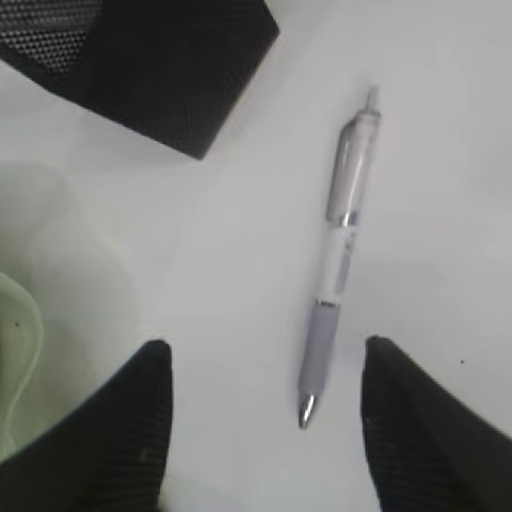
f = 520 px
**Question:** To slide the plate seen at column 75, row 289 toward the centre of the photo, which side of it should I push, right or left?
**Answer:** Left

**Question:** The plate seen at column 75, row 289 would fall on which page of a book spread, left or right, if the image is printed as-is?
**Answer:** Left

